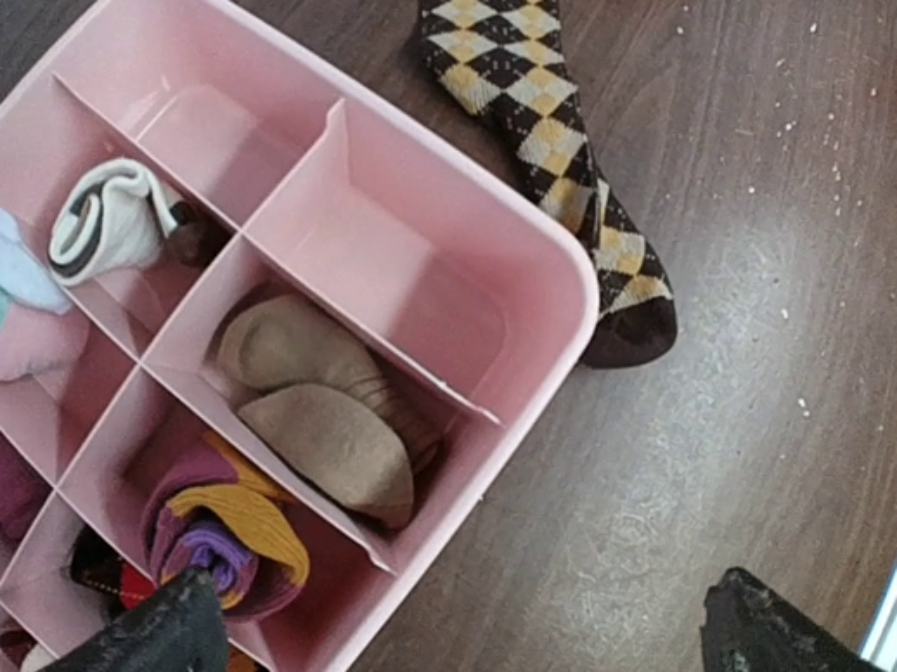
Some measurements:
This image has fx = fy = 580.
**Do we move right or left to line up with the tan sock @ (283, 342)?**
Left.

**Give the two-axis move, ignoring depth, that centers the gripper on the dark brown argyle sock @ (490, 26). Use centimeters.**
Roughly 1.3 centimetres right and 10.5 centimetres up.

